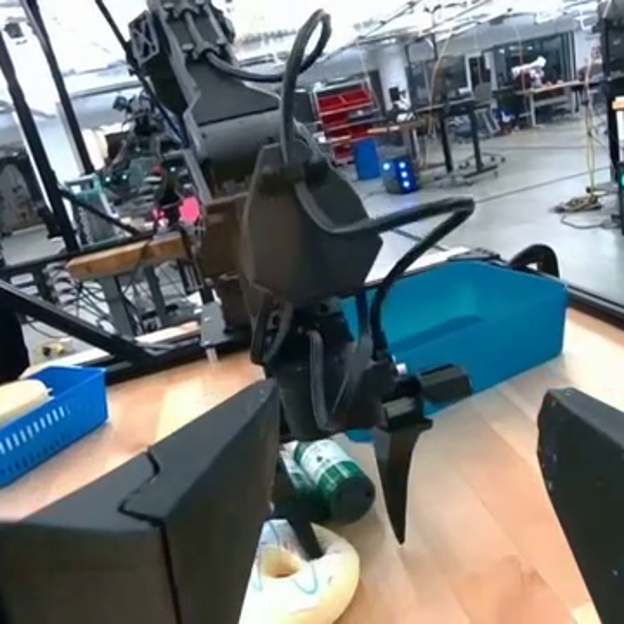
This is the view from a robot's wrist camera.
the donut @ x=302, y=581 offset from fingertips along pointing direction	5.3 inches
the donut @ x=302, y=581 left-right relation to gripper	left
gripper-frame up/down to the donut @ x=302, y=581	7.4 inches down
